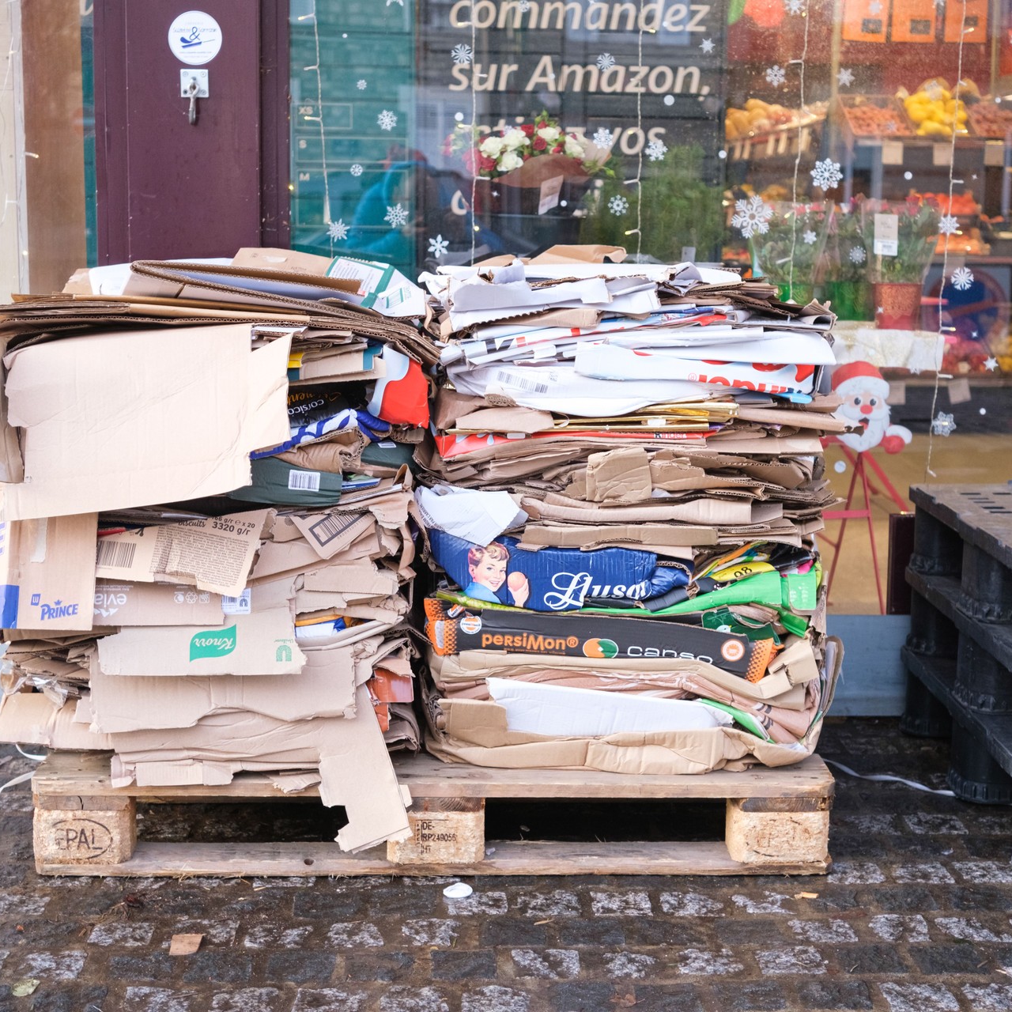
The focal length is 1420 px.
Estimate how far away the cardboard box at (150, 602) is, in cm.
355.5
